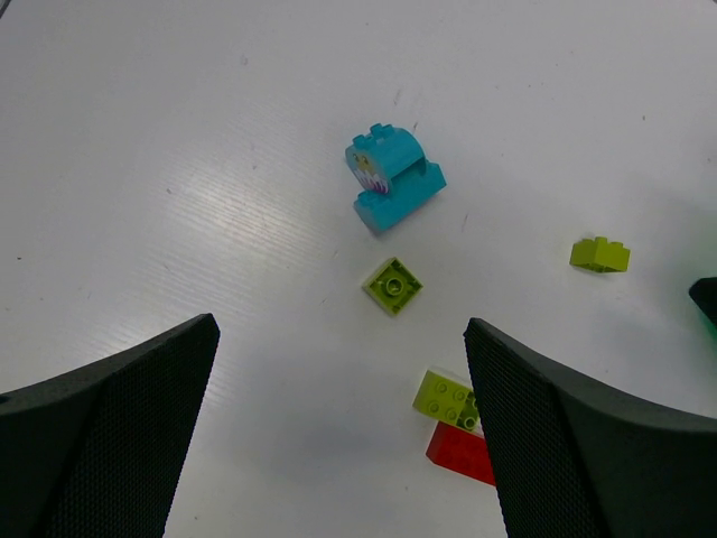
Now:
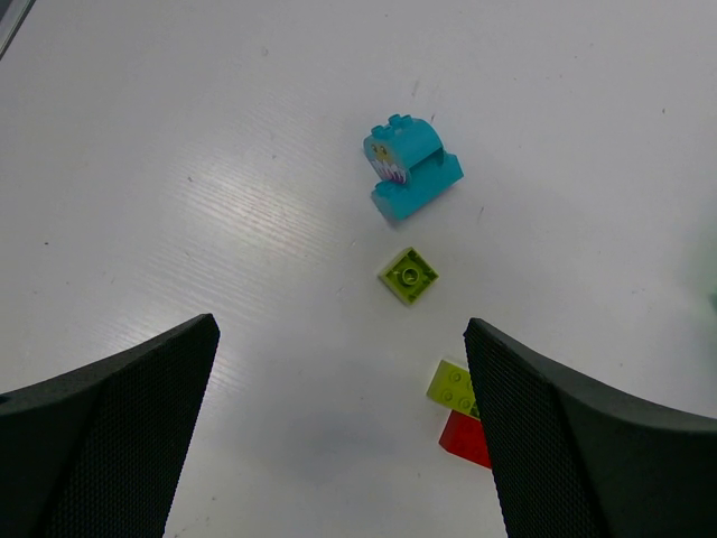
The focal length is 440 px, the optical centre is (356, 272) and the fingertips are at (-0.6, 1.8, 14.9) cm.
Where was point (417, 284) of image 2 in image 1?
[401, 294]
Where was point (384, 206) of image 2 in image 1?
[367, 216]
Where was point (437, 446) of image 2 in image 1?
[424, 458]
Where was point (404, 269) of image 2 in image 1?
[388, 279]
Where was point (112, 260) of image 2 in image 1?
[89, 275]
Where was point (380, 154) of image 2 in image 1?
[362, 163]
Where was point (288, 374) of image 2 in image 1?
[274, 386]
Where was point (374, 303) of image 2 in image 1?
[358, 314]
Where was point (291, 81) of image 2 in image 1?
[272, 90]
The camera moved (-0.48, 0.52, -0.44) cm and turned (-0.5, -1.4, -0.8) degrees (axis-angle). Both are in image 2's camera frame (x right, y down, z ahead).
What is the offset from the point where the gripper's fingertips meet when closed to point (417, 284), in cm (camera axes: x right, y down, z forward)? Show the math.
Same point in image 1: (401, 294)
Lens distortion: small
With the camera's turn undone = (401, 294) rotated by (0.5, 1.4, 0.8) degrees = (412, 291)
Parallax in y = 291 − 284 = 7 px, too small to triangulate
Depth by eye ≈ 34.4 cm
Right of the camera = (x − centre x) × depth / focal length = (417 − 356) × 34.4 / 440 = 4.8 cm
Down from the camera = (y − centre y) × depth / focal length = (284 − 272) × 34.4 / 440 = 0.9 cm
Offset = (right, down, depth) − fingertips = (4.8, 0.9, 34.4) − (-0.6, 1.8, 14.9) = (5.4, -0.9, 19.5) cm
Between the fingers? no
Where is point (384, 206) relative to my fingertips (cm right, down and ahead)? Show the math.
Same point in image 1: (367, 216)
Lens distortion: small
With the camera's turn undone = (367, 216) rotated by (0.5, 1.4, 0.8) degrees = (379, 212)
Parallax in y = 212 − 206 = 6 px, too small to triangulate
Depth by eye ≈ 33.4 cm
Right of the camera = (x − centre x) × depth / focal length = (384 − 356) × 33.4 / 440 = 2.1 cm
Down from the camera = (y − centre y) × depth / focal length = (206 − 272) × 33.4 / 440 = -5.0 cm
Offset = (right, down, depth) − fingertips = (2.1, -5.0, 33.4) − (-0.6, 1.8, 14.9) = (2.7, -6.8, 18.5) cm
Between the fingers? no
